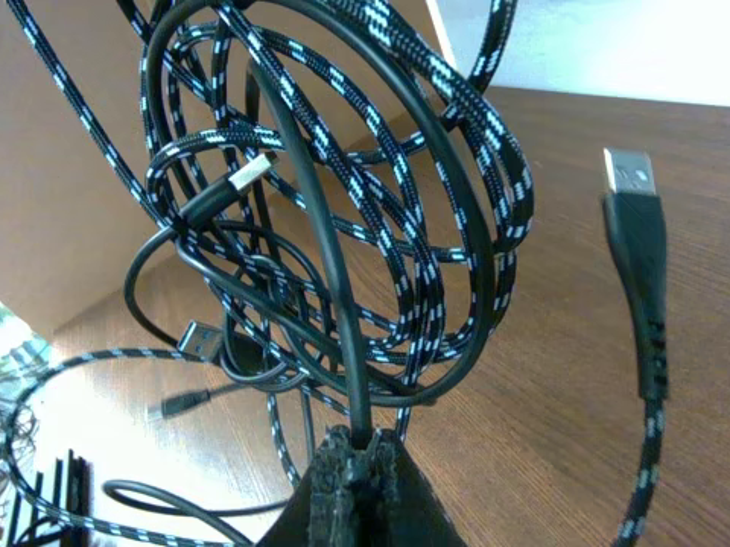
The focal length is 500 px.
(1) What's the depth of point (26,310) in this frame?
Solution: 73.3 cm
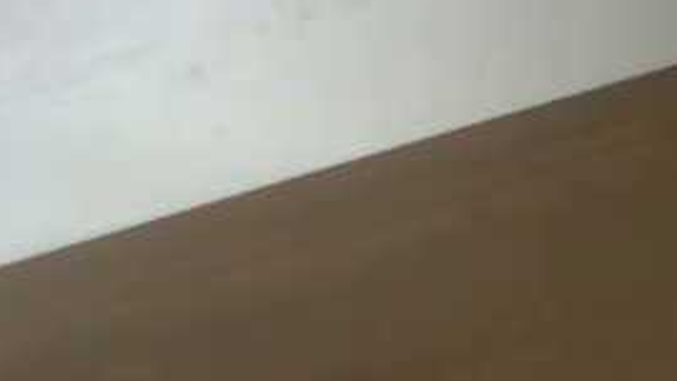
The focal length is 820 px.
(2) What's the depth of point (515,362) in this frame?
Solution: 37.0 cm
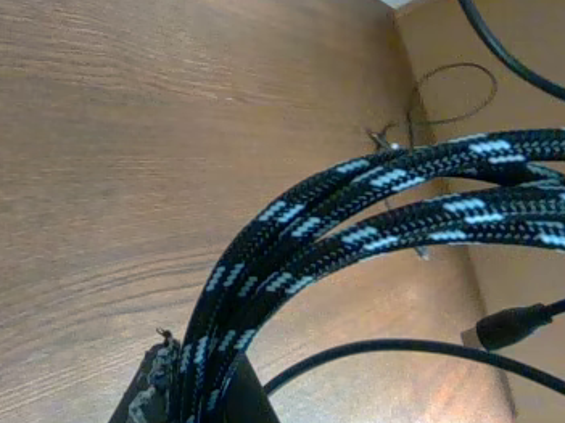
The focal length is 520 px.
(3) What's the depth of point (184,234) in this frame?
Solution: 39.6 cm
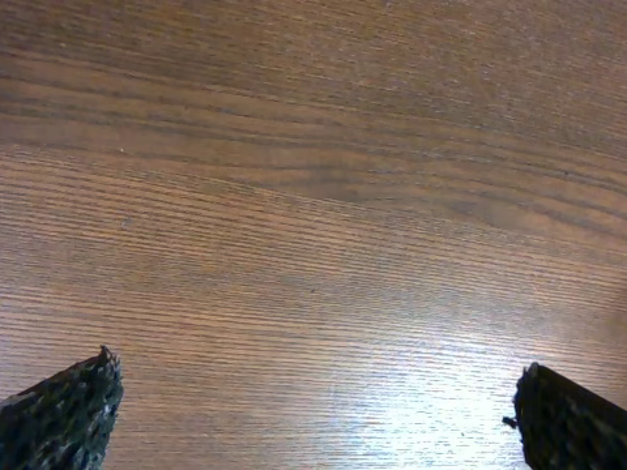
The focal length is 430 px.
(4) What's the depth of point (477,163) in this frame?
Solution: 19.2 cm
